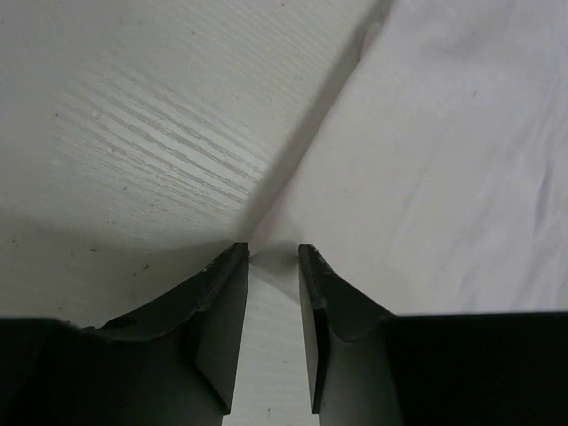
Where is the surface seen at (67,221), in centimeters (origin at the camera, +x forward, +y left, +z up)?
(11.7, 6.6, -0.3)

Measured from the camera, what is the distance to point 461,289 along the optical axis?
0.262 metres

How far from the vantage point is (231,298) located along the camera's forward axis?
11.4cm

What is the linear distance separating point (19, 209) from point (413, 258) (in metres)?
0.193

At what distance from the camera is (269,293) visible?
0.546 feet

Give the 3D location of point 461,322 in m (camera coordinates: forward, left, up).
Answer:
(0.033, -0.015, -0.010)

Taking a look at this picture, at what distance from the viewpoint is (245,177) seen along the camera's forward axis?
15.1cm

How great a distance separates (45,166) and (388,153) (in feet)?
0.497

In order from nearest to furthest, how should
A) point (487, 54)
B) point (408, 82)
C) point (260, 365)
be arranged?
point (260, 365) < point (408, 82) < point (487, 54)

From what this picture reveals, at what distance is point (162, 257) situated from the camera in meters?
0.136

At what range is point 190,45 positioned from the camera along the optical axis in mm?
131

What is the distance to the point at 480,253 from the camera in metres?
0.272

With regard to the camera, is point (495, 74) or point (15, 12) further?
point (495, 74)

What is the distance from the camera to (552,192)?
332 millimetres

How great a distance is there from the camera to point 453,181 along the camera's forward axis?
0.779ft

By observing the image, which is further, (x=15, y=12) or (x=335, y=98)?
(x=335, y=98)

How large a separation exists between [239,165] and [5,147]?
74 mm

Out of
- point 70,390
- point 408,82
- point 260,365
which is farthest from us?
point 408,82

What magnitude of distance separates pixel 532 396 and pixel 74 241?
12.3 centimetres

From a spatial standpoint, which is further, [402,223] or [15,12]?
[402,223]

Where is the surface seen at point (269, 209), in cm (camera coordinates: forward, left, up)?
(16.0, 0.6, 0.1)

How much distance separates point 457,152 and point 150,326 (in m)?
0.218

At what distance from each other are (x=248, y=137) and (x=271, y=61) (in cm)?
3.1
